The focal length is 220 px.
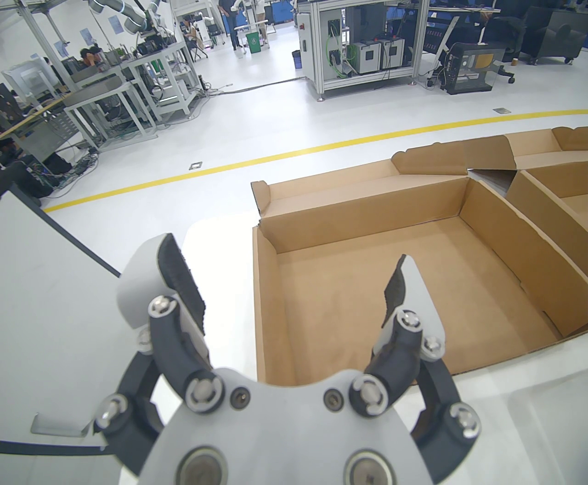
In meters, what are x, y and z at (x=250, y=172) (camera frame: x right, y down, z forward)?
(-0.316, -0.645, 1.930)

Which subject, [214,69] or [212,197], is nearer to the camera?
[212,197]

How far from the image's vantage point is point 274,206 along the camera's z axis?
39.8cm

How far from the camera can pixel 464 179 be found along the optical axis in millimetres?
300

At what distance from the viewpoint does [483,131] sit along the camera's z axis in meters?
1.752

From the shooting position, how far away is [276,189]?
0.536m

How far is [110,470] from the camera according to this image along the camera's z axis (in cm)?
42.0

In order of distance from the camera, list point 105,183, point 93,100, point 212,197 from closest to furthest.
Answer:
1. point 212,197
2. point 105,183
3. point 93,100

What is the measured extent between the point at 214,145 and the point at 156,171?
2.243ft

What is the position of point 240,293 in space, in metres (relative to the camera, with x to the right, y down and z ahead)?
(-0.068, 0.070, 0.323)

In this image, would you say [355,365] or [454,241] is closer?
[355,365]

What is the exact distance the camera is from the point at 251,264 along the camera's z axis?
0.355 metres

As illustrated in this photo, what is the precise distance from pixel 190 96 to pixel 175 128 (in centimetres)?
71.9

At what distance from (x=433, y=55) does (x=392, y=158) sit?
3609 mm

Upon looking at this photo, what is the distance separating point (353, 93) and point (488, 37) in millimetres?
1500

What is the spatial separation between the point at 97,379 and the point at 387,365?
1.978 feet

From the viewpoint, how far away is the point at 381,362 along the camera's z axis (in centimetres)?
6.9

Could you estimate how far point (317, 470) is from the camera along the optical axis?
0.046 metres

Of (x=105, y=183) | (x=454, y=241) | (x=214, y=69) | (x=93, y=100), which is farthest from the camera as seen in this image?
(x=214, y=69)

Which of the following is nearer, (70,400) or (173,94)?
(70,400)

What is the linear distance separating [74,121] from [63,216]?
5.986 ft

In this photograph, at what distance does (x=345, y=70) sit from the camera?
2.592m

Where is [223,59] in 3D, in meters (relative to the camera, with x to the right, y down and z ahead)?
(-1.522, -4.453, 5.040)
